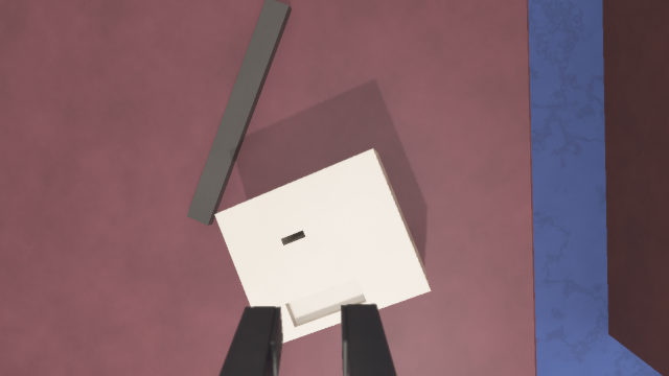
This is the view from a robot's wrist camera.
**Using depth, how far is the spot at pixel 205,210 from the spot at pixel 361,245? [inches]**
6

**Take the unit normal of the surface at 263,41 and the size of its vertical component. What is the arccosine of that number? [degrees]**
0

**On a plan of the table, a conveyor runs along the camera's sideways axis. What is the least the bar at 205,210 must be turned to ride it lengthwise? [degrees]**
68

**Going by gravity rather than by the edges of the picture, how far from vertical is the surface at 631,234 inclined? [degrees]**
0

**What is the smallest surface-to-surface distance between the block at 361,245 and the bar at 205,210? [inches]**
1

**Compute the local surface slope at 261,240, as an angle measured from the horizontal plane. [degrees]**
0

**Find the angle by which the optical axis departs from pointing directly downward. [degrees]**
9

